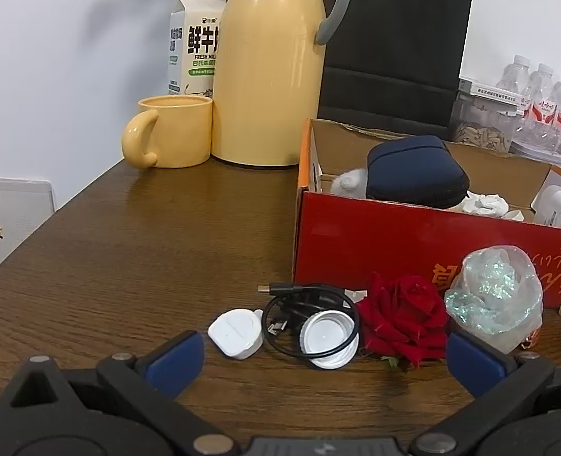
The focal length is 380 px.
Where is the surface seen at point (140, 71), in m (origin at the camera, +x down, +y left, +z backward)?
(-0.307, 0.283, -0.674)

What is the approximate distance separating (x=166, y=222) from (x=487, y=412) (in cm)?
30.1

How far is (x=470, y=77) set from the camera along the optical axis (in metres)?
0.627

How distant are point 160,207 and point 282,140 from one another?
6.98 inches

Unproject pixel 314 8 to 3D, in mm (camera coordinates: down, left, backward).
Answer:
(-262, -33, -400)

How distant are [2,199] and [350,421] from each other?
102.4 centimetres

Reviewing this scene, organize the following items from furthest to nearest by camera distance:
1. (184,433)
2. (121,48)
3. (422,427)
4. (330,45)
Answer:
(121,48), (330,45), (422,427), (184,433)

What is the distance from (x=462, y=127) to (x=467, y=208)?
28.2 cm

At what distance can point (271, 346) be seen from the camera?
201 mm

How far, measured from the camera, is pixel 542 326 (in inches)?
8.66

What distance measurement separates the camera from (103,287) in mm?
236

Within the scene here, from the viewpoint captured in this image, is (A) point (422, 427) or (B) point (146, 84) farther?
(B) point (146, 84)

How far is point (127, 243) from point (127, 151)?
14.6 centimetres

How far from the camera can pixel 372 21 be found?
51.5 centimetres

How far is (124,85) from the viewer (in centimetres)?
68.8

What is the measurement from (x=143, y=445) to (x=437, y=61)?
2.011 ft

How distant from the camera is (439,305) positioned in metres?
0.192

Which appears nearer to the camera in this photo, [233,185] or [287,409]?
[287,409]

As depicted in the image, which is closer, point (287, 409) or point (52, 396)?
point (52, 396)

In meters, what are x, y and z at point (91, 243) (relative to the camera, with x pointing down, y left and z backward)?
(0.011, 0.155, -0.284)

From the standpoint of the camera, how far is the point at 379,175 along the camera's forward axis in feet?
0.840

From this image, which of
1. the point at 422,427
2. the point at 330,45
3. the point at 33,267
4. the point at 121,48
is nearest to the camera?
the point at 422,427

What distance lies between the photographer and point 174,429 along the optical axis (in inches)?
2.55
